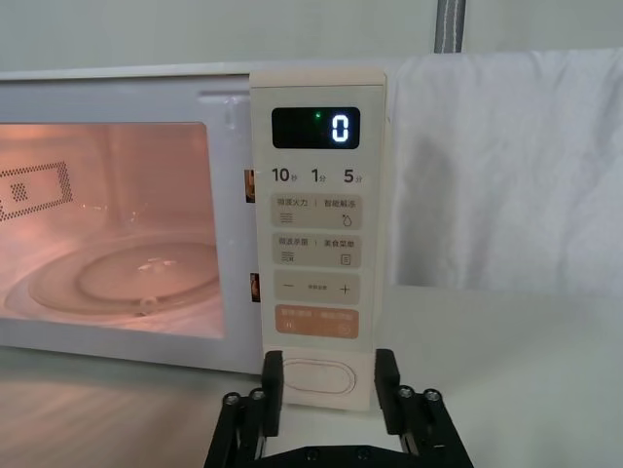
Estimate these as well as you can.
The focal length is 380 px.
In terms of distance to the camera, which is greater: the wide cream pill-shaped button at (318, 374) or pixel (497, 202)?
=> pixel (497, 202)
